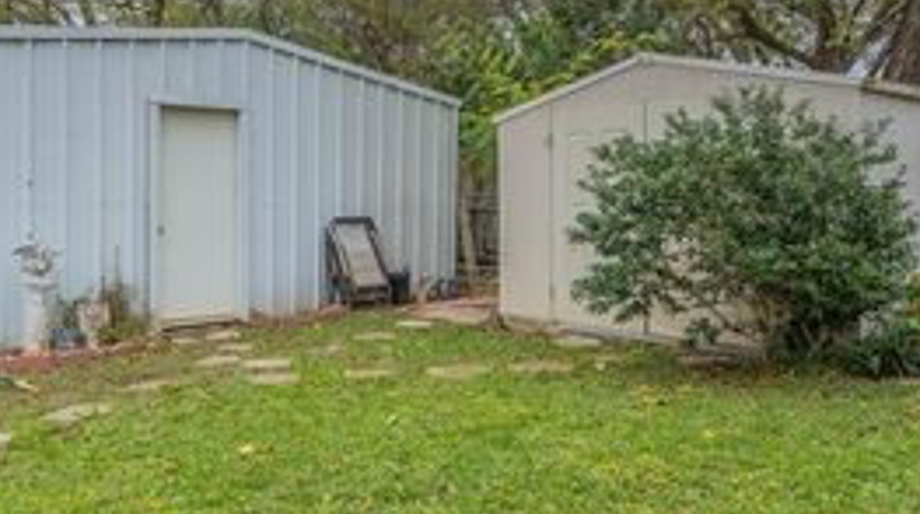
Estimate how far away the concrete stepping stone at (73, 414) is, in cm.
506.8
